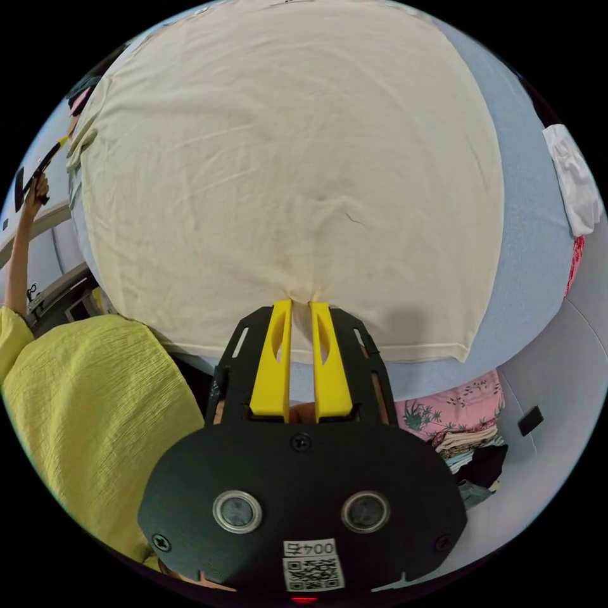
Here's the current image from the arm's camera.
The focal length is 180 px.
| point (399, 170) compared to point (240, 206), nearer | point (399, 170) |
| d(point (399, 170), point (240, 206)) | 0.166 meters |
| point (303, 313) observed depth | 0.224 meters |
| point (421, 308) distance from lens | 0.199 meters |
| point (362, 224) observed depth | 0.159 meters |
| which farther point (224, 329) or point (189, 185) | point (224, 329) |
